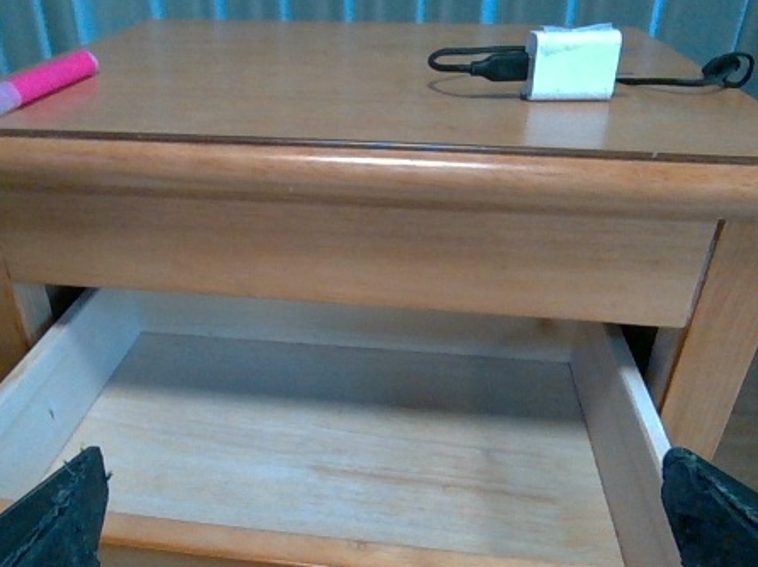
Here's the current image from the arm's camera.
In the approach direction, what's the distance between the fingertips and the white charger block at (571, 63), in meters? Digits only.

0.30

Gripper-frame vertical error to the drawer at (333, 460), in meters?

0.21 down

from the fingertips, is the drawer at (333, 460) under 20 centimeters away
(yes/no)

no

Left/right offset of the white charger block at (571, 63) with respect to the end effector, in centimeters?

13 right

